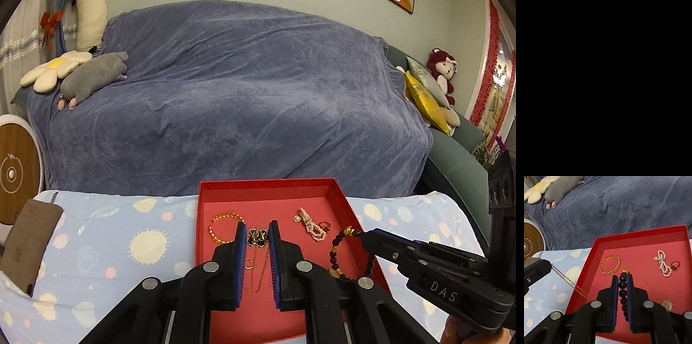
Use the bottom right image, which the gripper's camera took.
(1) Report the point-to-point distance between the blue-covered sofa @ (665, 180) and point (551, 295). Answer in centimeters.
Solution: Estimated: 71.2 cm.
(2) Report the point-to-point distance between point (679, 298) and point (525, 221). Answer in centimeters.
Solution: Estimated: 129.1 cm.
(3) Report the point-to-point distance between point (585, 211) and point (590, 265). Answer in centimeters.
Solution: Estimated: 62.1 cm.
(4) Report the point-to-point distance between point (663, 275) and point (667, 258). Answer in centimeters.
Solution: Estimated: 4.6 cm.
